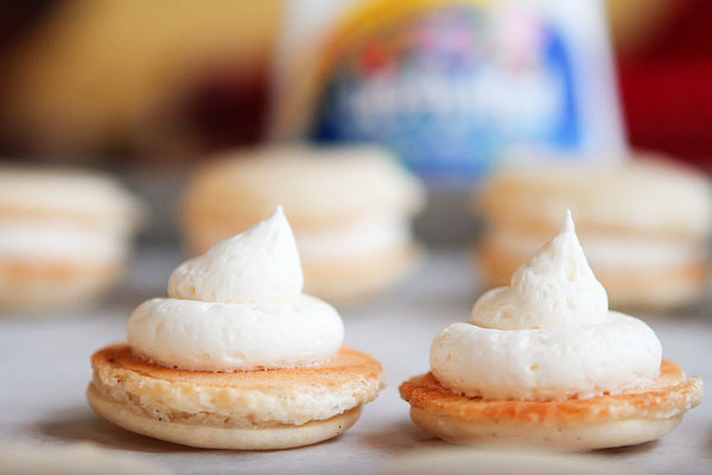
Measure the width of the macaron at (550, 366) from the image. Use a full sentence.
Answer: The macaron at (550, 366) measures 3.9 cm across.
Need the golden brown macaron shell at (559, 412)'s length. Use a full sentence.
Answer: Tip to tip, the golden brown macaron shell at (559, 412) measures about 3.7 cm.
Estimate depth: the golden brown macaron shell at (559, 412). Use a full sentence.
Answer: Looking through the camera, the golden brown macaron shell at (559, 412) is about 18.7 cm away.
What's the camera's distance to the macaron at (550, 366)? Use a full sentence.
Answer: Measured from the camera, the macaron at (550, 366) is 19.0 cm away.
